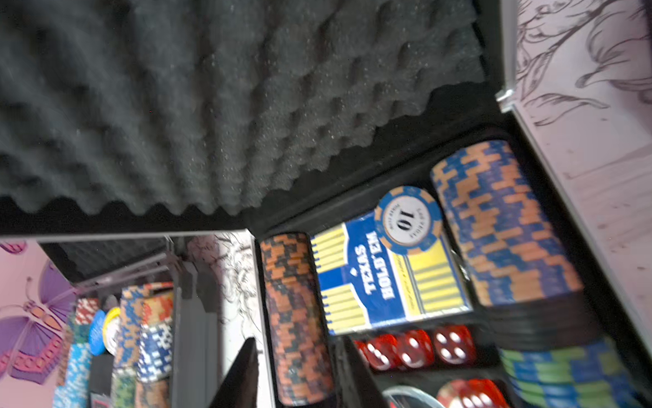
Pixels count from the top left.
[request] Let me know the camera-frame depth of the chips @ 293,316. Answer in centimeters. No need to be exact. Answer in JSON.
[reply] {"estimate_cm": 20}
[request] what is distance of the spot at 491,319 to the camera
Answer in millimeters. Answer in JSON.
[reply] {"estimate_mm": 145}
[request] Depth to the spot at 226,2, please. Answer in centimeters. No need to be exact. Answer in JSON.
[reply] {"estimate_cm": 7}
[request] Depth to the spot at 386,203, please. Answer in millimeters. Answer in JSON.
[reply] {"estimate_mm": 187}
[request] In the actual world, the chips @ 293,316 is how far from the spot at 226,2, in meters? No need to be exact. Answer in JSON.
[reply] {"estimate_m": 0.18}
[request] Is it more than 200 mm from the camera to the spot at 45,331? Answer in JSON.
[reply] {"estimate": true}
